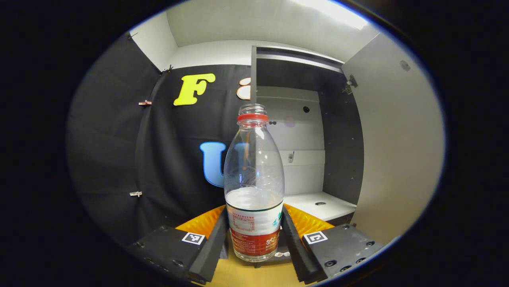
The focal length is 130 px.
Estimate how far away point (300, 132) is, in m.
0.560
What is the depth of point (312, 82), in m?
0.477
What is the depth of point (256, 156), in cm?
10.7
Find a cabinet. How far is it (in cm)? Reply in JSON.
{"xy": [302, 139], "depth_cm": 55.6}
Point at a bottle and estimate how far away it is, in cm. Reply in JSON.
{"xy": [254, 187], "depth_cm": 10.1}
